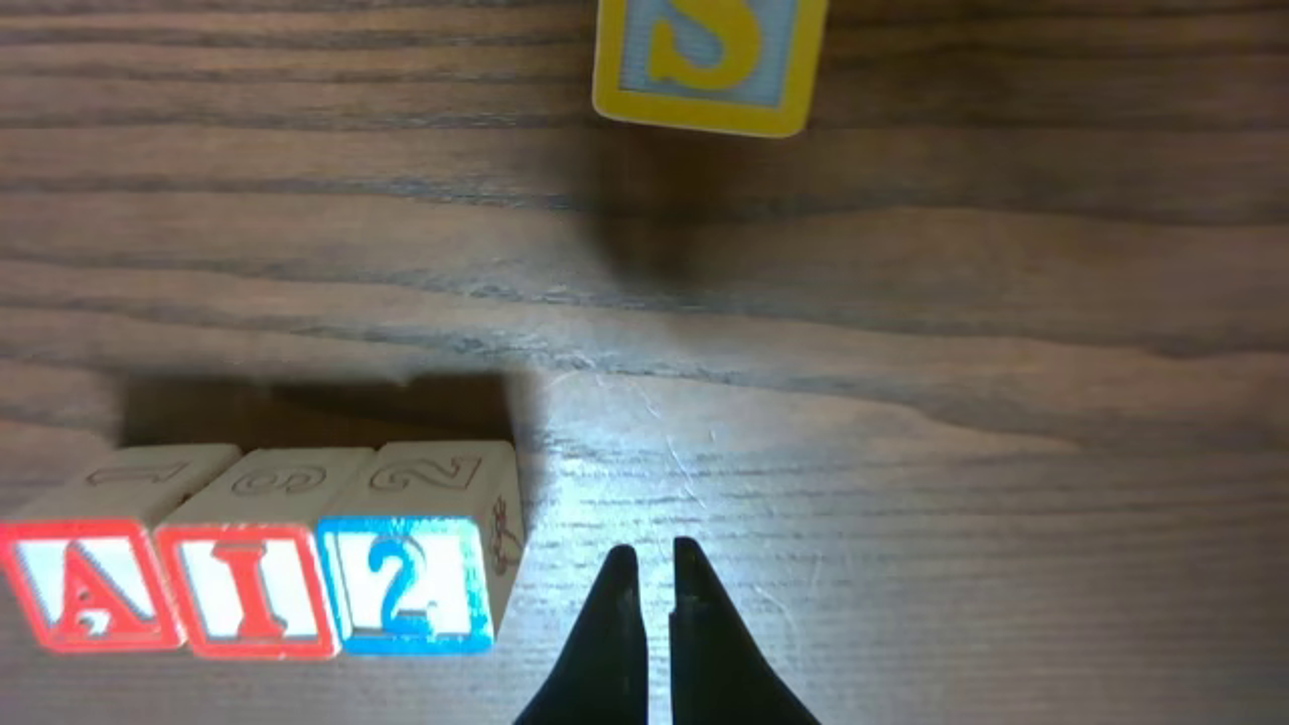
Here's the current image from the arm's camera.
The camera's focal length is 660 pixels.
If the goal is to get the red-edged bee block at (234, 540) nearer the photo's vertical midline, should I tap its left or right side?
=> left
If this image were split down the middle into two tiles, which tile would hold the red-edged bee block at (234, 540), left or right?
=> left
